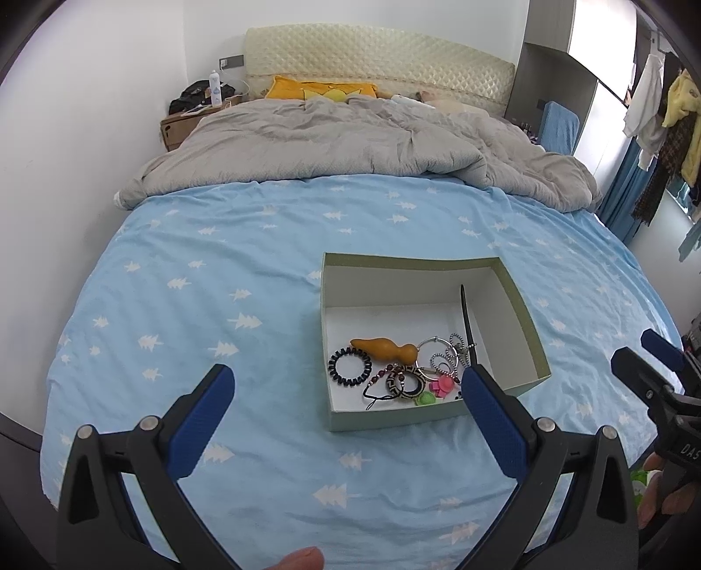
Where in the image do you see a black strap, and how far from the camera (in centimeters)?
[466,320], 34.0 centimeters

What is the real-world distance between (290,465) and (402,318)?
24.6 centimetres

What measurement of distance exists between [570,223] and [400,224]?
1.974 ft

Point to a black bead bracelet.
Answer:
(349, 366)

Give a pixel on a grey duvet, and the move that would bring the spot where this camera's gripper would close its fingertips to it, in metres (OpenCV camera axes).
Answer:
[351,140], offset (0.012, -0.439, 0.530)

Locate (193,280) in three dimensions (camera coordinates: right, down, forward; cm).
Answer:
(-25.4, -1.4, 39.7)

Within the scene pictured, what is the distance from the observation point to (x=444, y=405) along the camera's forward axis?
0.684 ft

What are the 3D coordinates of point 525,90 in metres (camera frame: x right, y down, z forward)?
(1.254, -1.393, 1.179)

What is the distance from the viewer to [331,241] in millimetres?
474

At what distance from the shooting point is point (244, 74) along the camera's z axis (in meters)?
1.219

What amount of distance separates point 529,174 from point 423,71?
1061mm

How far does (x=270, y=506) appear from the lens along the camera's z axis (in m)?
0.208

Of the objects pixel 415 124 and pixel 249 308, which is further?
pixel 415 124

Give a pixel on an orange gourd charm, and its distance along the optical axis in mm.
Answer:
(384, 349), 328 mm

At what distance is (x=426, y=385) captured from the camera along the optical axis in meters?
0.320

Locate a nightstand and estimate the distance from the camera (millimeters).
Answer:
(184,123), 1057 millimeters

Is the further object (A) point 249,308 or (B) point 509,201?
(B) point 509,201

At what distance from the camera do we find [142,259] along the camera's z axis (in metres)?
0.418

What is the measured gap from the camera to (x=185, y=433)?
64 millimetres

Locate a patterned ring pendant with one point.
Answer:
(406, 384)

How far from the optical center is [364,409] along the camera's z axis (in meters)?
0.296

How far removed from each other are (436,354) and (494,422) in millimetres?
284

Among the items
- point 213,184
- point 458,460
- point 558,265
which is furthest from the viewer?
point 213,184
